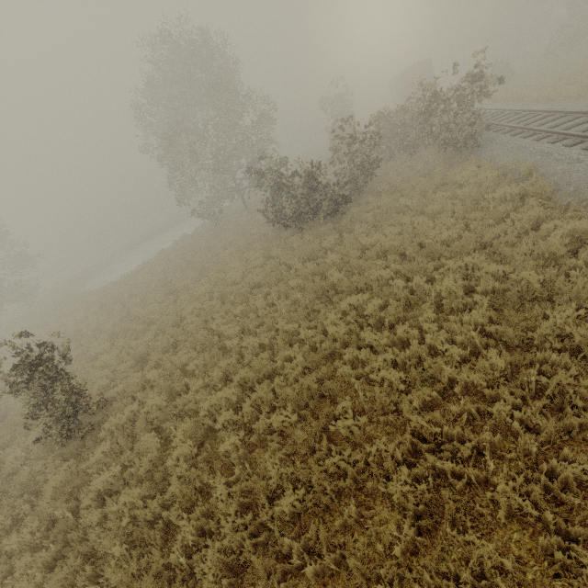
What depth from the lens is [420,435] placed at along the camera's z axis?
16.1ft

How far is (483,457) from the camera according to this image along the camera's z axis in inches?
155

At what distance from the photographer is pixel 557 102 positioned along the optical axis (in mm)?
16016

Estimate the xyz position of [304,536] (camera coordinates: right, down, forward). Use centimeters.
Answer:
(15, 337, 409)

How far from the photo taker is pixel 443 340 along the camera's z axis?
598 cm

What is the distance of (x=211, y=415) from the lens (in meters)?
7.20

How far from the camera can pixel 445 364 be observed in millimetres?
5461

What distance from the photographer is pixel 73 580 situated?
16.1 feet

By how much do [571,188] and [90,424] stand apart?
1508 centimetres

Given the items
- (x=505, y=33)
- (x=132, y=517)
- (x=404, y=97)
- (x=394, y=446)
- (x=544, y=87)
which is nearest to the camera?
(x=394, y=446)

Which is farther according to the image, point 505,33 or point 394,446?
point 505,33

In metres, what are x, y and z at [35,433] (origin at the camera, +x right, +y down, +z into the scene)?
(-8.32, 4.48, 9.46)

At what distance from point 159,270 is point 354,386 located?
20991 millimetres

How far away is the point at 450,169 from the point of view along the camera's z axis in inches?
554

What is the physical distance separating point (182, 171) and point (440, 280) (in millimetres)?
24772

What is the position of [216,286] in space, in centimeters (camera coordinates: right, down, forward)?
(-382, -38, 1446)

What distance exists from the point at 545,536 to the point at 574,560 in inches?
16.2

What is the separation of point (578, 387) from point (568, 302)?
87.4 inches

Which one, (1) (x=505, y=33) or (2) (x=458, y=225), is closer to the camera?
(2) (x=458, y=225)

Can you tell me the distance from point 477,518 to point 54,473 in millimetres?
9709

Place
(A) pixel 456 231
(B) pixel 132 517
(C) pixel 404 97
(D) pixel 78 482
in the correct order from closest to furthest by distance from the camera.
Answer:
(B) pixel 132 517 < (D) pixel 78 482 < (A) pixel 456 231 < (C) pixel 404 97

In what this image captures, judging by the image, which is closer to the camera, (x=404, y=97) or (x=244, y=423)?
(x=244, y=423)

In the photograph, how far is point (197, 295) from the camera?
573 inches
